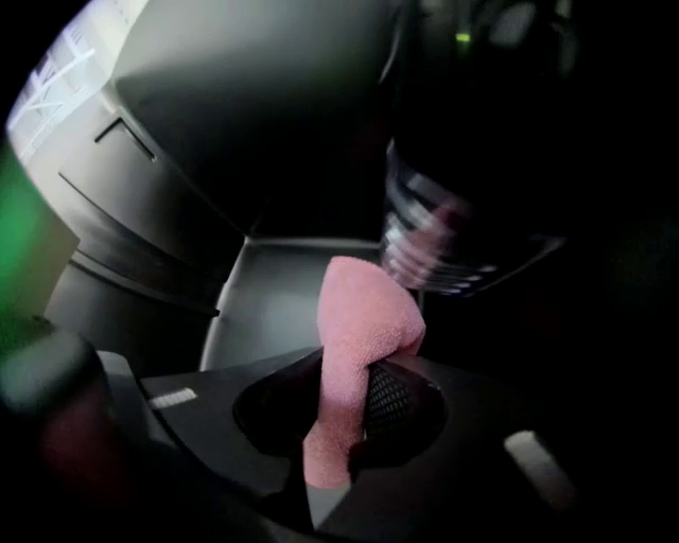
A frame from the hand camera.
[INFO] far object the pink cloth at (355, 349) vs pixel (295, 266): pixel (295, 266)
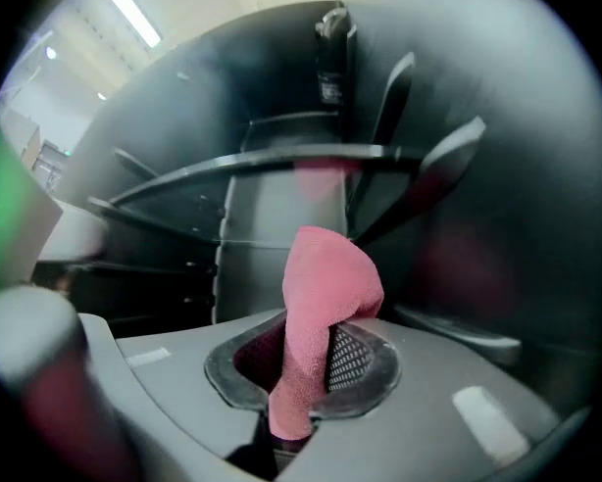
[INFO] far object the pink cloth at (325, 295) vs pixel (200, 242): pixel (200, 242)
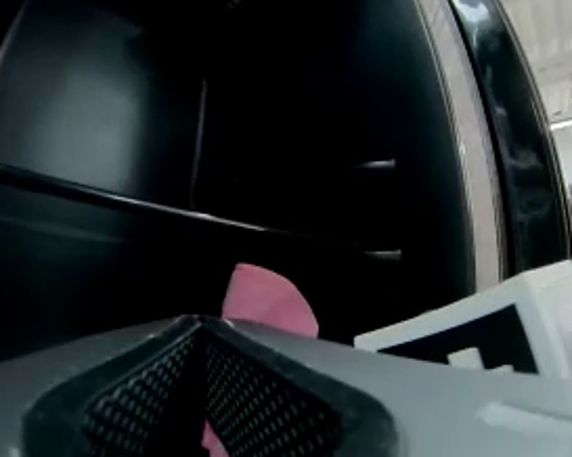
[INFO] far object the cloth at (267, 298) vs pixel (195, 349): cloth at (267, 298)
